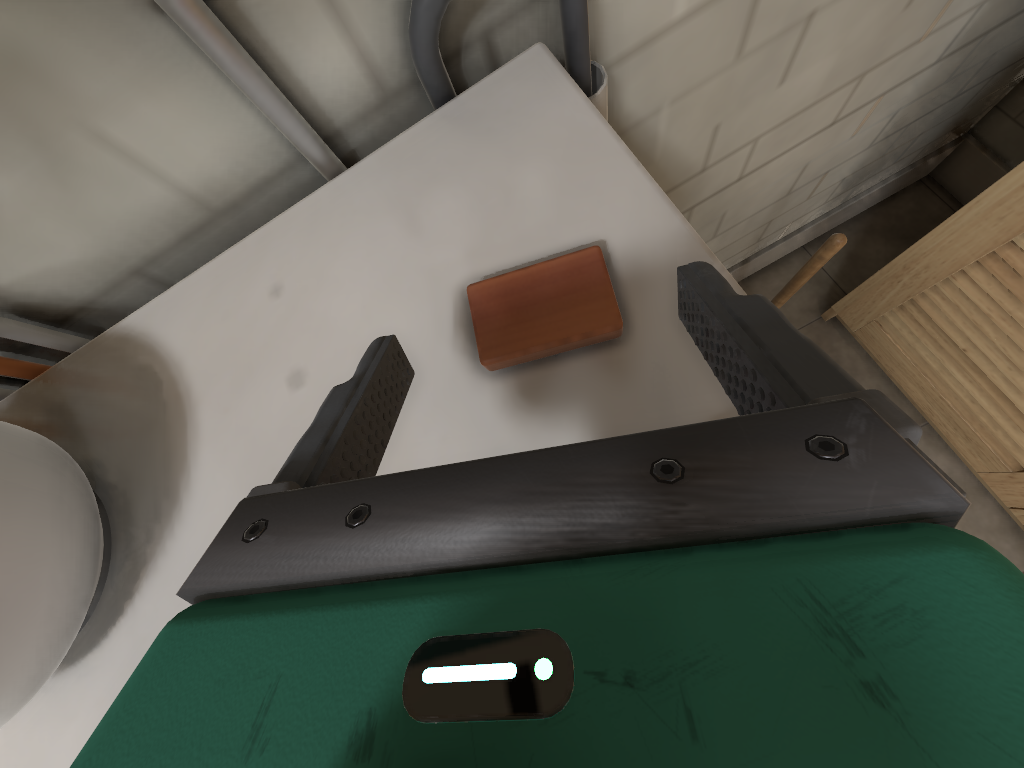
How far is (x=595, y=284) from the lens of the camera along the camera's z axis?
0.186 metres

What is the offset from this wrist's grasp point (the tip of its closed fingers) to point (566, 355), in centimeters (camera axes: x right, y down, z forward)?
(1.9, 0.8, 4.8)

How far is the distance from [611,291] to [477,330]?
2.60 inches

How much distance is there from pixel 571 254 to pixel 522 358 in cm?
5.6

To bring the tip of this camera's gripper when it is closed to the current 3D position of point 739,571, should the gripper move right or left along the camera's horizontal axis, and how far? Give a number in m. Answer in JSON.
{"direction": "right", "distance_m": 0.018}

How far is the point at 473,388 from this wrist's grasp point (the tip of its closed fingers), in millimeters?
67

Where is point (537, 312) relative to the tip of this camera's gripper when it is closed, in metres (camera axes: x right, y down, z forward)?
(0.004, -0.012, 0.039)

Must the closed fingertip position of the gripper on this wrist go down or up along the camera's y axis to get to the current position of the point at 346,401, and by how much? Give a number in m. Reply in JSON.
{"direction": "down", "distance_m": 0.028}

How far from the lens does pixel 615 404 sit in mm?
188

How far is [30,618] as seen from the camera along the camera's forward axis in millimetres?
179

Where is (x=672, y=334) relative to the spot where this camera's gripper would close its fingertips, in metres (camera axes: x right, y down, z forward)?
(0.068, -0.001, 0.038)

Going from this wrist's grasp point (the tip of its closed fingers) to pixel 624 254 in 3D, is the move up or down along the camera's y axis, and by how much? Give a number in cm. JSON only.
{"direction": "up", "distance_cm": 4.4}

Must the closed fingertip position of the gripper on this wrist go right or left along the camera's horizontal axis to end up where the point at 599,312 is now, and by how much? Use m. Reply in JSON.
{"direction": "right", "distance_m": 0.032}

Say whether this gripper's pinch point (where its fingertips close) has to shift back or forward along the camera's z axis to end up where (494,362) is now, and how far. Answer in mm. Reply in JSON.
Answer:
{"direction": "forward", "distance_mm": 41}

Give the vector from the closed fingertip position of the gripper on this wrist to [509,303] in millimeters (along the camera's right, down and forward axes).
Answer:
(-9, -17, 44)

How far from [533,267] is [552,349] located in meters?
0.042

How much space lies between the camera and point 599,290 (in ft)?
0.608

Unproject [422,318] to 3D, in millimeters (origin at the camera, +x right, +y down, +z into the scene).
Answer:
(-50, -37, 223)

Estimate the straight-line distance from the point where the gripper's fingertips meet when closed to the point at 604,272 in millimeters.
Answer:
59

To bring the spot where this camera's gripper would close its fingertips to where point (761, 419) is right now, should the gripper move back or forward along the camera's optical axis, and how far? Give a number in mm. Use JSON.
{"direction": "back", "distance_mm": 91}
